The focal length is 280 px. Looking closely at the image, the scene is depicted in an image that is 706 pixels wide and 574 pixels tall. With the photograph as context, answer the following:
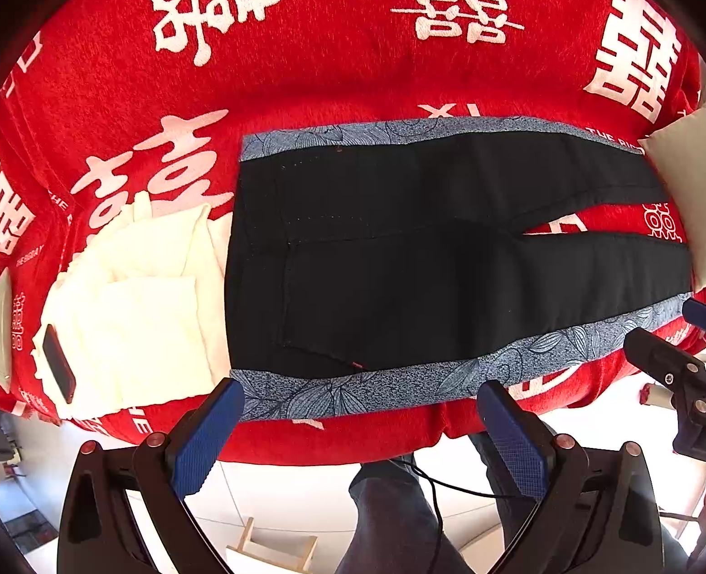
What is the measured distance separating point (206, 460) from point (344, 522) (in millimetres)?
1048

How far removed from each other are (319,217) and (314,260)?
4.8 cm

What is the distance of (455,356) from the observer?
234mm

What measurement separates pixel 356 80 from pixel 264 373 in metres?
0.367

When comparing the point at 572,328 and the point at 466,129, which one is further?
the point at 466,129

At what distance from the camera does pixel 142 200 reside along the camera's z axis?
1.043 ft

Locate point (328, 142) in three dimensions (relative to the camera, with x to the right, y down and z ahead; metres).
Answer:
(-0.030, -0.175, 0.308)

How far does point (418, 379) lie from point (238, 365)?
0.163 m

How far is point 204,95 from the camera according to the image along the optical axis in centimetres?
27.2

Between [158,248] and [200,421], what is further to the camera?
[158,248]

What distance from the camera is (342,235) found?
0.274m

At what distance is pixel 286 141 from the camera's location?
12.11 inches

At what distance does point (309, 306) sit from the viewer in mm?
254

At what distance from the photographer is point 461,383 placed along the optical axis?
234 millimetres

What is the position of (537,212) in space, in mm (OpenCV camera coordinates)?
(213, -89, 269)

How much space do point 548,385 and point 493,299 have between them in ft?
0.465

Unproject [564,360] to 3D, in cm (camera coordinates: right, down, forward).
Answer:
(22.8, 7.7, 23.3)

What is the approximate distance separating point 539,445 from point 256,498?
43.39 inches

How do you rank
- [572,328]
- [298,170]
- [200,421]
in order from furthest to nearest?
[298,170] > [572,328] > [200,421]

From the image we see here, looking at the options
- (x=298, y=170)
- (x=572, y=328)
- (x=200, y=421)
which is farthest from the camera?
(x=298, y=170)

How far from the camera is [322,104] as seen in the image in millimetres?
334

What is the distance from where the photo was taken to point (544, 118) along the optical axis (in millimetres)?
317
